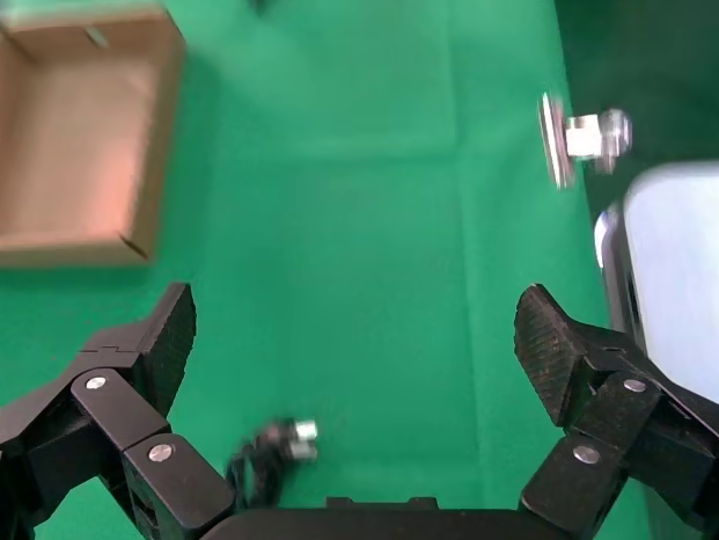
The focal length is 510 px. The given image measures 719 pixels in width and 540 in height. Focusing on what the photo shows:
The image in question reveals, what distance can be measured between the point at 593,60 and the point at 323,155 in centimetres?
27.0

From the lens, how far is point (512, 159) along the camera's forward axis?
445 mm

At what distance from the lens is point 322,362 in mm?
398

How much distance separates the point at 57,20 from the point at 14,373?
1.094ft

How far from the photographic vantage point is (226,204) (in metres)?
0.444

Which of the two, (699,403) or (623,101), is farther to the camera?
(623,101)

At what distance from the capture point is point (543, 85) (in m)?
0.467

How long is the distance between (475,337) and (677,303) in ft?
0.488

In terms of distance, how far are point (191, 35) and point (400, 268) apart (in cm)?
32.6

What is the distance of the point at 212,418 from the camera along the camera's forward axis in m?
0.387

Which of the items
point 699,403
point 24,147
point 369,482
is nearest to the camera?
point 699,403

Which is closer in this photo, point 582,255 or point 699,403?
point 699,403

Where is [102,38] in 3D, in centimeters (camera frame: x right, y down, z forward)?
(-25.4, -22.9, 48.0)

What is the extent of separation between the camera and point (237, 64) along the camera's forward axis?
0.490m

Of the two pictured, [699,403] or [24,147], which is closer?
[699,403]

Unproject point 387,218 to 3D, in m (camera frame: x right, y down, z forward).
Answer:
(0.023, -0.044, 0.434)

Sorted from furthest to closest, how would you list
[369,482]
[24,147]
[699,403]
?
1. [24,147]
2. [369,482]
3. [699,403]

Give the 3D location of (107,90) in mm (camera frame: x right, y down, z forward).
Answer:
(-252, -179, 485)

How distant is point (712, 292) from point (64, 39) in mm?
611

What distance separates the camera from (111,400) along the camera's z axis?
0.100 m

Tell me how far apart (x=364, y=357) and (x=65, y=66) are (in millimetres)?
425

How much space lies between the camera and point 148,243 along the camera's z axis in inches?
16.76

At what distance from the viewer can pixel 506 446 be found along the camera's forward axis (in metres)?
0.375
